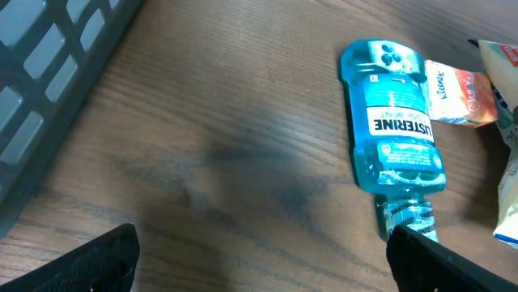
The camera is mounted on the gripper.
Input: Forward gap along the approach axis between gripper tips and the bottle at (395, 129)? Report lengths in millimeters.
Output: 114 mm
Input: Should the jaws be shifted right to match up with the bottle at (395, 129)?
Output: yep
